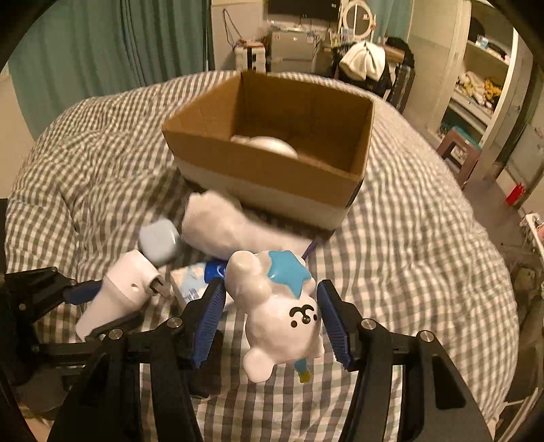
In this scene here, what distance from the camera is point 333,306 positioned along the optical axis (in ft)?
0.297

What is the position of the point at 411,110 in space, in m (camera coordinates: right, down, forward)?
(1.720, -1.452, 1.859)

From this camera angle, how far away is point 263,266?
0.102 m

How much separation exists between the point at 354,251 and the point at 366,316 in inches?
2.98

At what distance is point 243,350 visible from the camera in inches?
7.09

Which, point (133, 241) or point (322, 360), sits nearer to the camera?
point (322, 360)

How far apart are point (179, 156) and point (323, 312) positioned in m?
0.220

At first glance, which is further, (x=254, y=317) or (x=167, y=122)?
(x=167, y=122)

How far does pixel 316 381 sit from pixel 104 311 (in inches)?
7.72

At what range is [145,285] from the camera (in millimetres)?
141

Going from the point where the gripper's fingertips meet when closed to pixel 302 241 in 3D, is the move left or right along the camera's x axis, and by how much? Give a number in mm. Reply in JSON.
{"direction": "right", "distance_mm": 27}

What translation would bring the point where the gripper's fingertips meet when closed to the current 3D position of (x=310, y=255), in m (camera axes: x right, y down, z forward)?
(0.041, -0.006, 0.101)

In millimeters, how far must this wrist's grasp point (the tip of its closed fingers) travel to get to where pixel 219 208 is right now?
94

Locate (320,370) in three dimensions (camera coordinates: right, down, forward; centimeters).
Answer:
(4.5, 13.2, 15.8)

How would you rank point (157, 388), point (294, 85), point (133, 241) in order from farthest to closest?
point (294, 85)
point (133, 241)
point (157, 388)

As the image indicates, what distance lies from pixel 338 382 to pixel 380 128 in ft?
1.557

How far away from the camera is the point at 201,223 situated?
18.2cm

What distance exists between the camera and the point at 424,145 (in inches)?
15.68

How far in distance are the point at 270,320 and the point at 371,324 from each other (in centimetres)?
4.4

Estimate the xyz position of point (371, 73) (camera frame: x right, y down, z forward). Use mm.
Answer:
(589, -921, 887)

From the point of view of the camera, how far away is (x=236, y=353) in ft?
0.581

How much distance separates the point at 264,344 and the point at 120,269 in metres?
0.129

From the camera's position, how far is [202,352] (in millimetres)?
71

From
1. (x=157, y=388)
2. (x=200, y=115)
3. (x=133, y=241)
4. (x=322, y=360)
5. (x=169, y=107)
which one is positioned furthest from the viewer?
(x=169, y=107)

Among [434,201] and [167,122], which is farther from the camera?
[434,201]

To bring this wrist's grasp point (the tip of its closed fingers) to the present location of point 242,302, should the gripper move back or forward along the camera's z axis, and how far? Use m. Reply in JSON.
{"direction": "back", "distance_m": 0.034}

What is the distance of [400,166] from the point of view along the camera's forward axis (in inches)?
12.37
